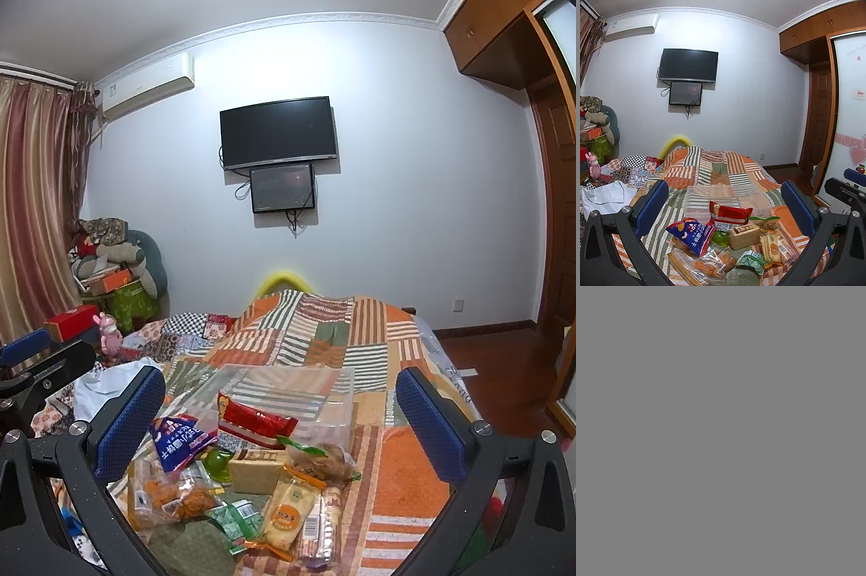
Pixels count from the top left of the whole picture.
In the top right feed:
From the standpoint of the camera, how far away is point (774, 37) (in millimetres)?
1664

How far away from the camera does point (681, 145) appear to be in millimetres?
1722

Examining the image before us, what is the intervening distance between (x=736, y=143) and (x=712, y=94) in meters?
0.773

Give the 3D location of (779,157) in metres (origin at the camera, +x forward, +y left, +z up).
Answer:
(2.268, -1.018, -0.263)

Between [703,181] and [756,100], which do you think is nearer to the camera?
[703,181]

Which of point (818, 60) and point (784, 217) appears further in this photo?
point (818, 60)

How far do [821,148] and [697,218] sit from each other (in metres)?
2.214

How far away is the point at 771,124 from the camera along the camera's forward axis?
2.032 m

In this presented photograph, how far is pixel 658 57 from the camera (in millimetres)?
1355

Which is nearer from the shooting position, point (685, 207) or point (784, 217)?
point (784, 217)

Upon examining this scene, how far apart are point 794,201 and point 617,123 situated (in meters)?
1.952

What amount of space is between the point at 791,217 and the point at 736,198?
0.802ft

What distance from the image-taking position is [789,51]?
162.6 cm

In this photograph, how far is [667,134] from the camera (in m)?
1.656

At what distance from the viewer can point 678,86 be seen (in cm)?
147.2

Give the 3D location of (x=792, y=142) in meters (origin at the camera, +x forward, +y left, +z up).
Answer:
(2.255, -1.282, 0.017)

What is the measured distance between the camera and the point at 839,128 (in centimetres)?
100.6
